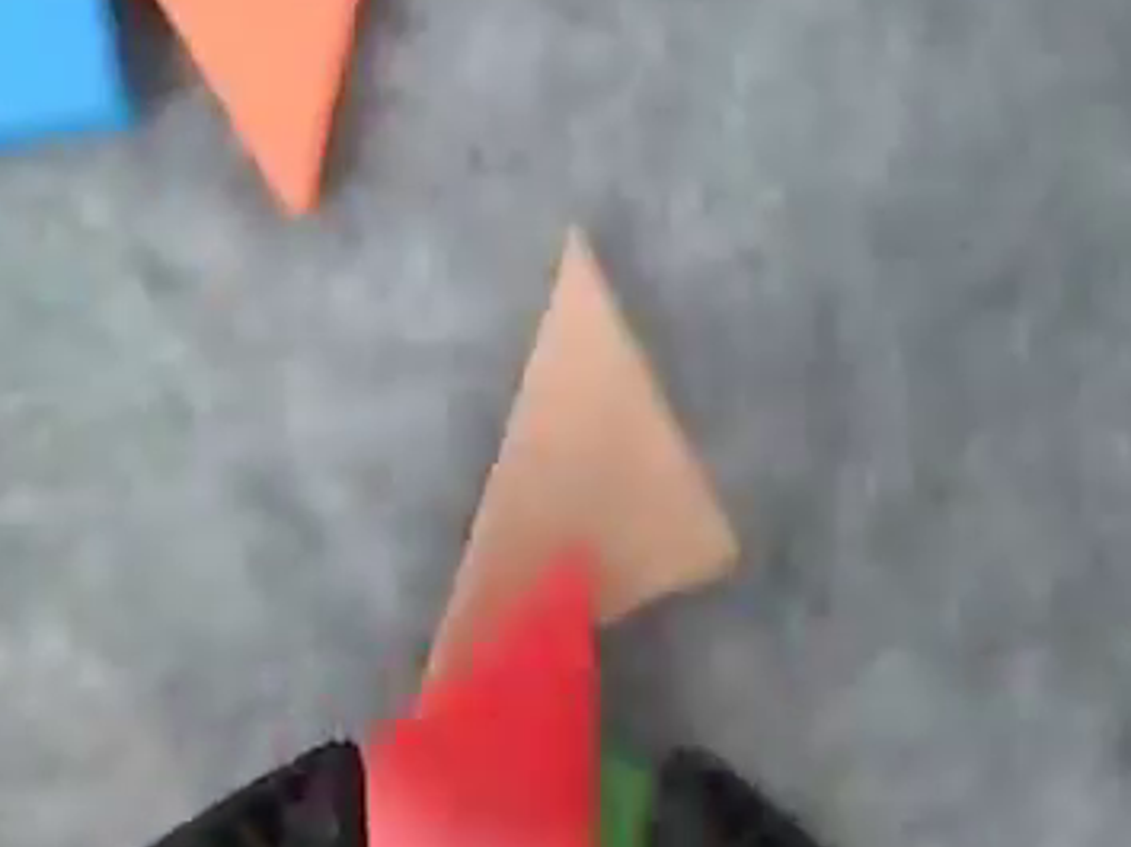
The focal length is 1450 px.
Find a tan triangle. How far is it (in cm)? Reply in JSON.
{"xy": [595, 471], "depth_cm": 14.1}
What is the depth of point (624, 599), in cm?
14.2
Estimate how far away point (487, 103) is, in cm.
14.1
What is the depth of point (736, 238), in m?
0.144
